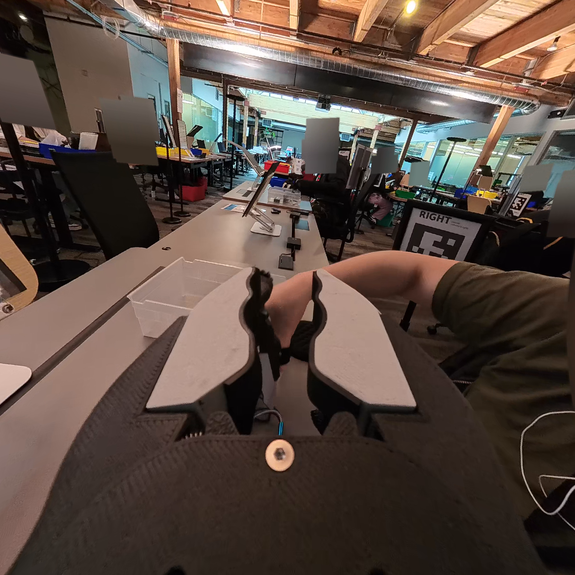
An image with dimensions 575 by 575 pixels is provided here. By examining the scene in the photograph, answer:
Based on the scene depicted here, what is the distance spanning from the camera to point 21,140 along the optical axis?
1.901 m

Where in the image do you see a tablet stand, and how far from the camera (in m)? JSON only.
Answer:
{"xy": [264, 224], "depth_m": 1.346}

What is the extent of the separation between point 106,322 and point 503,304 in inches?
28.70

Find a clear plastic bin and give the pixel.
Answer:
[174, 295]

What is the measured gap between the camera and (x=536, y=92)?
4.820 m

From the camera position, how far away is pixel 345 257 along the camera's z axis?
3156mm

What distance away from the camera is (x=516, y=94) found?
186.44 inches

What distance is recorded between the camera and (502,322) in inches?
13.83

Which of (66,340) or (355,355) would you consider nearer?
(355,355)

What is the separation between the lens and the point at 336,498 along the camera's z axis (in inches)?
1.74

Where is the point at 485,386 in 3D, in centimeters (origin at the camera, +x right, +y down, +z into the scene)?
(31.2, 15.6, 38.1)

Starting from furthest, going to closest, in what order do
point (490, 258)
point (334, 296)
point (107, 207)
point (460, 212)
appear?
1. point (490, 258)
2. point (107, 207)
3. point (460, 212)
4. point (334, 296)

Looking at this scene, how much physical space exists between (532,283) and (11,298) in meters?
0.730

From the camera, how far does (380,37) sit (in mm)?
4636

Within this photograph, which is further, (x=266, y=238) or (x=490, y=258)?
(x=490, y=258)

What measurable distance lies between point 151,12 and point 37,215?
523.7 centimetres

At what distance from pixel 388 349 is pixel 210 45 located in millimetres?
6582

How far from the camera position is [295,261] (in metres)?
1.081

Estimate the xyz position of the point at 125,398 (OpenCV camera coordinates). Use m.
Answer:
(-0.043, 0.030, 0.064)
